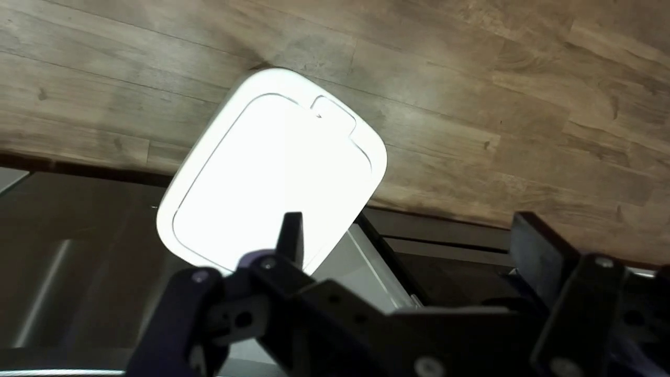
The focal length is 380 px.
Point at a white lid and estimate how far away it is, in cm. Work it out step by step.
Pixel: (287, 156)
Endpoints: (200, 139), (342, 234)
Size in the image = √((342 - 200)² + (234 - 139)²) = 171 px
Physical size ≈ 31.4 cm
Depth = focal length · physical size / size in the image = 380 · 31.4 / 171 = 69.8 cm
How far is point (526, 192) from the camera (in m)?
1.585
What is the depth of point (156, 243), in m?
0.883
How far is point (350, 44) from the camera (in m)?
1.204
